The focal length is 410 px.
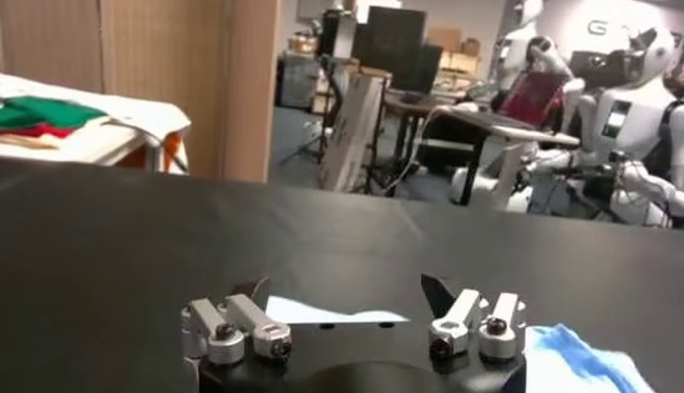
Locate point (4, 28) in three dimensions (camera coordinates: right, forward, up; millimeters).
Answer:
(-1415, 1646, 703)

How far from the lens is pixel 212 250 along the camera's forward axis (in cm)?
42.5

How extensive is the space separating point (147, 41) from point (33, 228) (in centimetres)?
144.1

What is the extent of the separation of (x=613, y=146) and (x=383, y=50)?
119.4 cm

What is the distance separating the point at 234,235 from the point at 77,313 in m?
0.179

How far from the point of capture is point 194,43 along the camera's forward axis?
5.629 ft

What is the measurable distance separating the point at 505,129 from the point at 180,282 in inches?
60.20

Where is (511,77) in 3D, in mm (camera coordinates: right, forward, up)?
(1141, 2761, 799)

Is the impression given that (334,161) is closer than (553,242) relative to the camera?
No

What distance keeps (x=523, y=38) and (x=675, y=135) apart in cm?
136.3

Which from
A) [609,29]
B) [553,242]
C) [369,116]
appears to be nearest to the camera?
[553,242]

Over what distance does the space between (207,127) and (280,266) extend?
1628mm

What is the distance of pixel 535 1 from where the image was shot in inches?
105.98

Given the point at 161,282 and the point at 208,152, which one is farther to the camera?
the point at 208,152

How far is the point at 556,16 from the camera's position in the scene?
6343 millimetres

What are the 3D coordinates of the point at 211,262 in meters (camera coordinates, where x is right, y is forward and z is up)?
(-0.130, 0.402, -0.065)

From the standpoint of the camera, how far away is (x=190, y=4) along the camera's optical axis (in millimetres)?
1646

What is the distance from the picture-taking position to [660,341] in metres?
0.399

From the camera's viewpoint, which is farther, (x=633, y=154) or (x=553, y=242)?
(x=633, y=154)

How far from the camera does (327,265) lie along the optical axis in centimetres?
43.3

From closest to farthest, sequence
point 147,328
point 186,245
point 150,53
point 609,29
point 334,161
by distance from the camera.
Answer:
point 147,328 < point 186,245 < point 150,53 < point 334,161 < point 609,29

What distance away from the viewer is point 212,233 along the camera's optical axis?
455 millimetres

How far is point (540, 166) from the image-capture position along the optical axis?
6.698 feet
